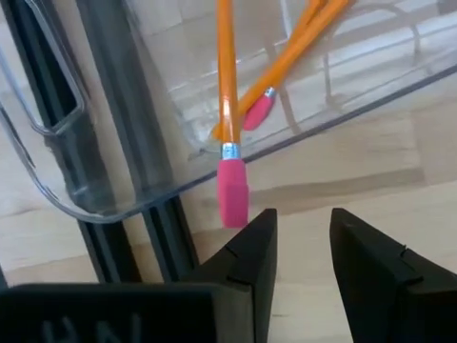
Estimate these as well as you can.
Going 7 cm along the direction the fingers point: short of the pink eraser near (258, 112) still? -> yes
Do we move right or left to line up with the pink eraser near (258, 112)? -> left
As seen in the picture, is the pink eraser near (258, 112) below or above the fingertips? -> above
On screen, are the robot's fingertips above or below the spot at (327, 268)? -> above
